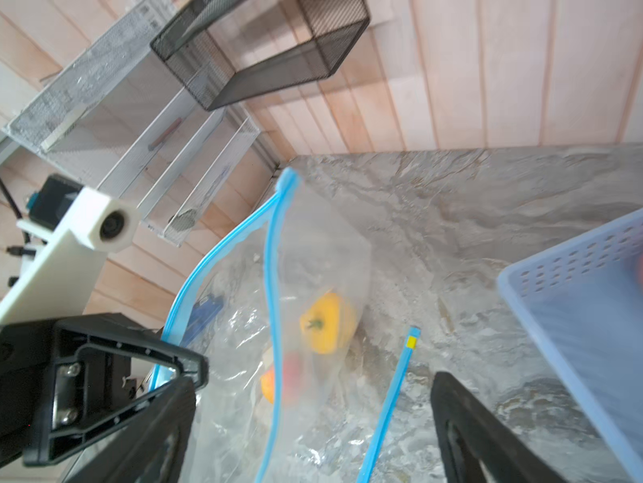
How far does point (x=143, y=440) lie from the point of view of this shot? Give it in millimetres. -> ~67 millimetres.
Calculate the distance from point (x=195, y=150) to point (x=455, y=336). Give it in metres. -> ~0.587 metres.
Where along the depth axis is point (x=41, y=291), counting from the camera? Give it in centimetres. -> ~13.6 centimetres.
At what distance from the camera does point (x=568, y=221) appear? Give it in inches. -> ~13.9 inches.
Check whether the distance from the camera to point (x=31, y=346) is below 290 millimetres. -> Yes.
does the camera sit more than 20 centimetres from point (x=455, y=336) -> Yes.
